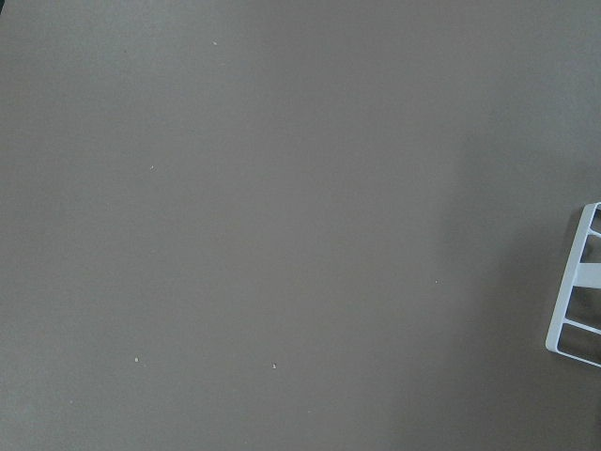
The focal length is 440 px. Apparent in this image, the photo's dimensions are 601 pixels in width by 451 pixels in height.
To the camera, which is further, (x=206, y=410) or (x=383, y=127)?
(x=383, y=127)

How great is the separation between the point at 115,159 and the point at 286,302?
18.2 centimetres

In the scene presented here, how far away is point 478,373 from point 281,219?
0.678ft

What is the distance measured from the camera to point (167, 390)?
0.344 metres

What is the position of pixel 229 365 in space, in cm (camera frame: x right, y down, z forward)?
(-5.7, 11.0, 34.9)

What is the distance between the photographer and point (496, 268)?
36.8 cm

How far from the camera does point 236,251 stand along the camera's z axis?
356 millimetres

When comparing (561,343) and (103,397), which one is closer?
(103,397)

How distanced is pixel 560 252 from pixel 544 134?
0.102 m

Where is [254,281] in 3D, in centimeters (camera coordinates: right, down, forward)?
(-3.8, 4.3, 35.5)

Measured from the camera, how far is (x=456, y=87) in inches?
14.83

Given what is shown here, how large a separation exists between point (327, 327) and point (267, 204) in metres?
0.112

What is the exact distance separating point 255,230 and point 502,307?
21.6cm

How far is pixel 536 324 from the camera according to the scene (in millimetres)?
367

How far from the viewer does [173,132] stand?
0.359m

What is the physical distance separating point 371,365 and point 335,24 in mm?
288

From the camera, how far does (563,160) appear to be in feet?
1.241

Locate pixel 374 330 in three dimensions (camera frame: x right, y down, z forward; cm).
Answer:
(6.0, 8.4, 35.8)

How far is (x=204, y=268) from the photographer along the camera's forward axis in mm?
353

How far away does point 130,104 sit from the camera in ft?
1.176
